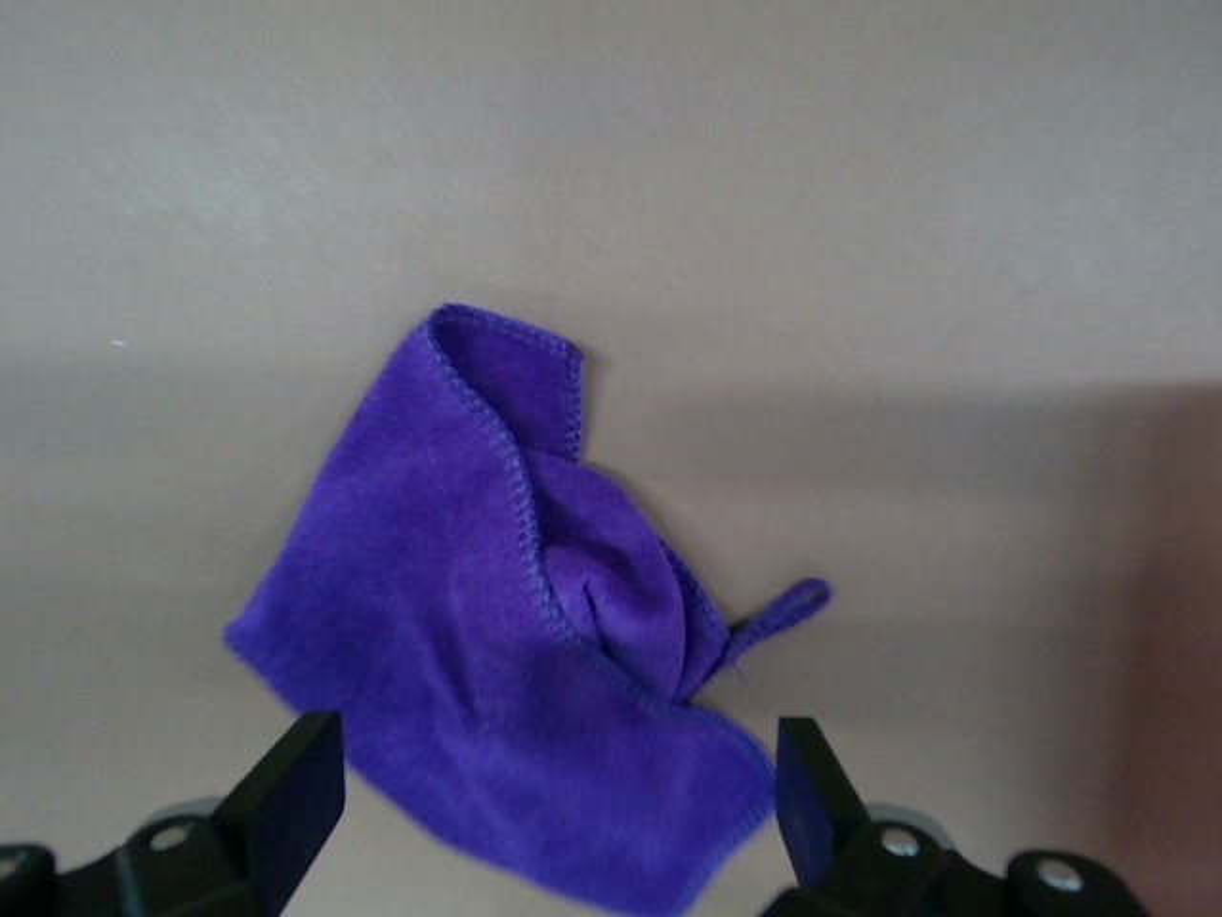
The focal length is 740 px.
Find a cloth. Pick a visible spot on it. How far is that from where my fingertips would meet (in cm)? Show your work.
Where the fingertips would meet: pixel (567, 730), depth ≈ 16.4 cm
Cloth: pixel (468, 593), depth ≈ 22.1 cm
Forward = object depth - fingertip depth = 22.1 - 16.4 = 5.7 cm
Right of the fingertips ≈ -3.3 cm
Down from the fingertips ≈ -2.0 cm
Distance = √(forward² + right² + down²) = √(5.7² + (-3.3)² + (-2.0)²) = 6.9 cm
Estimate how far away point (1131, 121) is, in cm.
20.9
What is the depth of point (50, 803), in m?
0.267
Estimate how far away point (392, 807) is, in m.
0.266
